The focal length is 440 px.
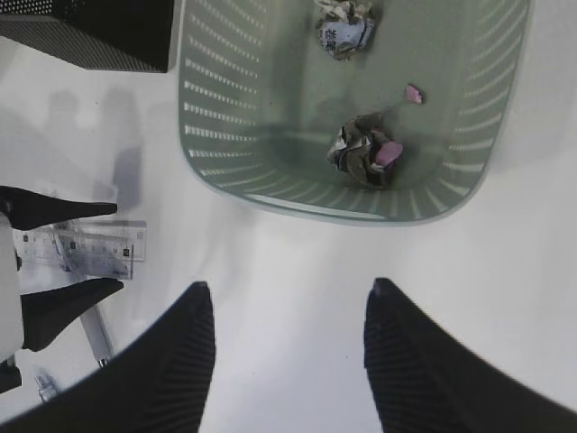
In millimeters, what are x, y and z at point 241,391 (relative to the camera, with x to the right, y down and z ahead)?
(-34, 135, 313)

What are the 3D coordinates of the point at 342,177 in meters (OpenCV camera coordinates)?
(0.034, -0.015, 0.288)

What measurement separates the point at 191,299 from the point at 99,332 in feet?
0.89

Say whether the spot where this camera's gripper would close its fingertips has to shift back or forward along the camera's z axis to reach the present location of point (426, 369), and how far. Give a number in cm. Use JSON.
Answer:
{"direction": "back", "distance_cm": 4.5}

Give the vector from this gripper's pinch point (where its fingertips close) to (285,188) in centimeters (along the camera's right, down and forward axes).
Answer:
(-0.2, -3.2, 13.9)

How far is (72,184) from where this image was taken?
0.35 meters

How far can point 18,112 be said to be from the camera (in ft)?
1.18

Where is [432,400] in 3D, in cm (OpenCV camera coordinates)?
(2.3, 3.2, 7.2)

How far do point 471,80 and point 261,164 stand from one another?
0.14m

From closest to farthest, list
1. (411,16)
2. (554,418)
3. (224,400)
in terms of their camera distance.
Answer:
(554,418) → (411,16) → (224,400)

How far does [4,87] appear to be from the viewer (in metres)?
0.36

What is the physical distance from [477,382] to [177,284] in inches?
10.98

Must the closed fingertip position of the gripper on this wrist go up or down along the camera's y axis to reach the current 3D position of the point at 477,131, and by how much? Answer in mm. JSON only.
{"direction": "up", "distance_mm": 60}

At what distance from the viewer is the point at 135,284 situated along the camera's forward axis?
334 mm

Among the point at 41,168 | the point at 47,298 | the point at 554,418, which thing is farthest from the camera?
the point at 41,168

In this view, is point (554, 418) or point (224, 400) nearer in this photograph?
point (554, 418)

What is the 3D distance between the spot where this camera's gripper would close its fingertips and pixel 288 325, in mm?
192

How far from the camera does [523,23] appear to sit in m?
0.18

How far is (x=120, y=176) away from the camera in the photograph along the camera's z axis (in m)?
0.34

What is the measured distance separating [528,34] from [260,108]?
16.7cm

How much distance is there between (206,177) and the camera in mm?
221

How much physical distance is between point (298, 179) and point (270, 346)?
0.12 metres

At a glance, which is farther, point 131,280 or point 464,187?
point 131,280

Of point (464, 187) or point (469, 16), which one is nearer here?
point (464, 187)

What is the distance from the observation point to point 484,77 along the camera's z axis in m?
0.24

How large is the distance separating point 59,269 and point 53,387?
9.4 cm

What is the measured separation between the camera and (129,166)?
334 millimetres
